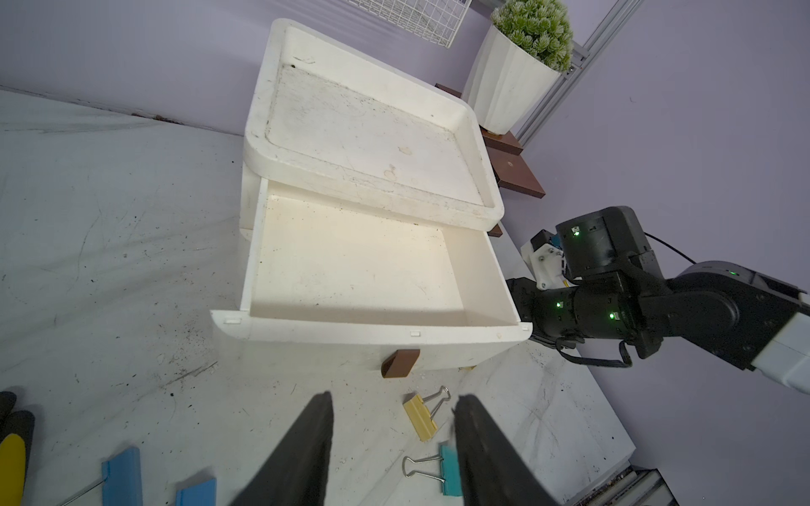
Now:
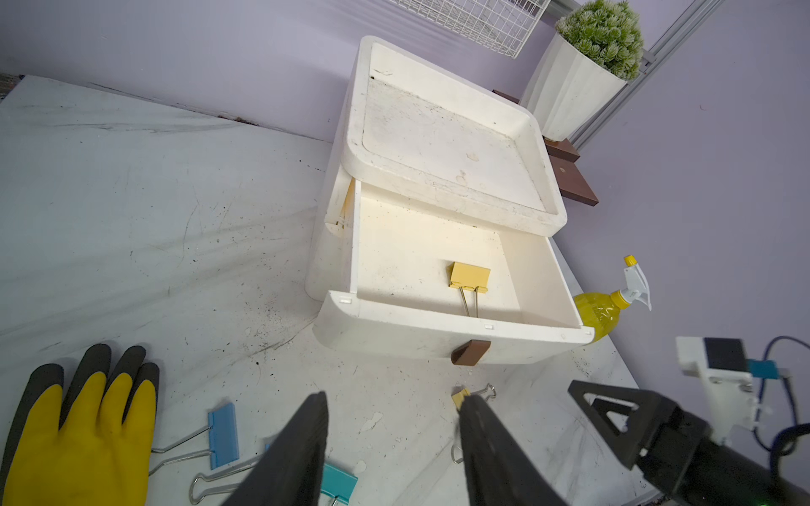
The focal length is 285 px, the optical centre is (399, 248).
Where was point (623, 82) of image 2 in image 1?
[556, 74]
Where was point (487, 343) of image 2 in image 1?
[416, 351]
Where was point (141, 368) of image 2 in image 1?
[6, 420]
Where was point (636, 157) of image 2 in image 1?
[578, 149]
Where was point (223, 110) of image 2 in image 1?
[137, 107]
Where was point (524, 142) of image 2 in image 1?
[463, 135]
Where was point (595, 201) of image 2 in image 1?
[542, 193]
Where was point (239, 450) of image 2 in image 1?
[144, 501]
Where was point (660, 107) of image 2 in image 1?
[596, 100]
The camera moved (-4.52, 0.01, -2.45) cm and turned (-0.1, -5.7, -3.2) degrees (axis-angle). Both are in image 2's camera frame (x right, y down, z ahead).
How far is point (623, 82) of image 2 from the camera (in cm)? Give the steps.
Same point in image 1: (556, 74)
Lens distortion: small, but non-square pixels can throw off triangulation
Depth ≈ 44.4 cm
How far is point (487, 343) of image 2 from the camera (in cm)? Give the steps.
Same point in image 1: (416, 351)
Lens distortion: small
Without the rotation = (416, 351) rotated by (0.1, 5.7, 3.2) degrees = (439, 353)
Parallax in x = 439 - 487 = -48 px
Pixels from centre = 439 - 399 = 40 px
Depth = (focal length * move right - pixels from centre * move ahead) / parallax = (285 * (-4.52) - 40 * (-2.45)) / (-48) = (-1288.2 - (-98)) / (-48) = -1190.2 / (-48) = 24.8 cm
